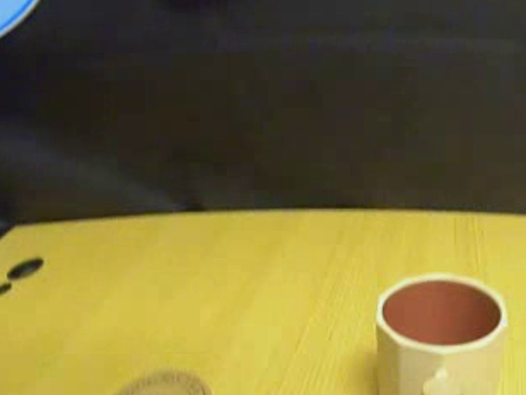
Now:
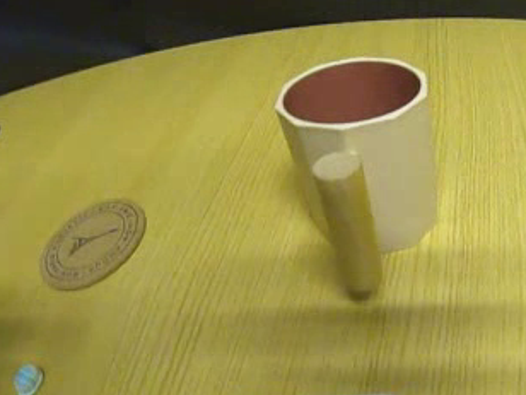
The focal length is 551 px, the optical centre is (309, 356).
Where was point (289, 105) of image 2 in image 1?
[388, 318]
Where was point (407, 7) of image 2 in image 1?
[448, 200]
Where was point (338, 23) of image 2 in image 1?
[384, 210]
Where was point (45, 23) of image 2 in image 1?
[108, 165]
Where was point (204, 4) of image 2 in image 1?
[265, 178]
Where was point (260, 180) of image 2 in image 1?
[325, 372]
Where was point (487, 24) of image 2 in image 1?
[519, 225]
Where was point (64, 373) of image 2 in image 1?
out of view
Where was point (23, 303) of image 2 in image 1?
out of view
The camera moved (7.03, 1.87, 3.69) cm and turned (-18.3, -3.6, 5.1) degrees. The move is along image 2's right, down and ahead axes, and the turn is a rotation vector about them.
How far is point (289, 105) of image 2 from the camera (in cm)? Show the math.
In image 1: (388, 318)
Lens distortion: too large to triangulate
Depth by eye ≈ 27.1 cm
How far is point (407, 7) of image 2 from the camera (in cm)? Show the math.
In image 1: (448, 200)
Lens distortion: too large to triangulate
Depth by eye ≈ 46.2 cm
